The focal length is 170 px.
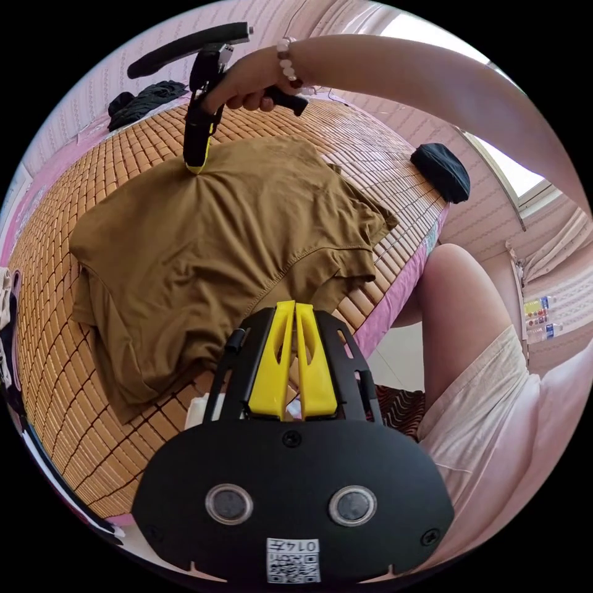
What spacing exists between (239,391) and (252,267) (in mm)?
128

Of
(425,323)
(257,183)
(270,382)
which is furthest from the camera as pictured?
(425,323)

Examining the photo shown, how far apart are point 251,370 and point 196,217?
0.185 m

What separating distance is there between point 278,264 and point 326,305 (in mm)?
66

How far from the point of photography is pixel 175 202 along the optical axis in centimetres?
16.1

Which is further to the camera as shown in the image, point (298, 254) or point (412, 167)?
point (412, 167)

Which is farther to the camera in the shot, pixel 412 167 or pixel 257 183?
pixel 412 167

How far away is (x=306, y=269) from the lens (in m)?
0.185

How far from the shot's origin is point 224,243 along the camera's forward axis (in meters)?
0.166

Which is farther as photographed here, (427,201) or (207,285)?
(427,201)

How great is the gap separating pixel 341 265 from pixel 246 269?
108mm

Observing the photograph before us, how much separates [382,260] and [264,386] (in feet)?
0.769

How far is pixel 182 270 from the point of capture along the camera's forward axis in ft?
0.480

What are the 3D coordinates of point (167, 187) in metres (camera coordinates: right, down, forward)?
(-0.177, -0.152, 0.161)

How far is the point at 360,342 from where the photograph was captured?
0.638 ft

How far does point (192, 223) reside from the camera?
0.161 meters

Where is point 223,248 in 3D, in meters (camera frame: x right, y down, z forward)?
(-0.079, -0.055, 0.164)

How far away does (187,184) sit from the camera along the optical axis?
0.173m

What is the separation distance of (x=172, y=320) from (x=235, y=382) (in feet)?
0.368

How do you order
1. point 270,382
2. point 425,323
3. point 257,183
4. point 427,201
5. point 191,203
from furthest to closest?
point 427,201, point 425,323, point 257,183, point 191,203, point 270,382

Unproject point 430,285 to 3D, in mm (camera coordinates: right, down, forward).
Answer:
(264, -33, 293)

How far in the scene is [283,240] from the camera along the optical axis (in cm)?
18.7

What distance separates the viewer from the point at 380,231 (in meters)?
0.241
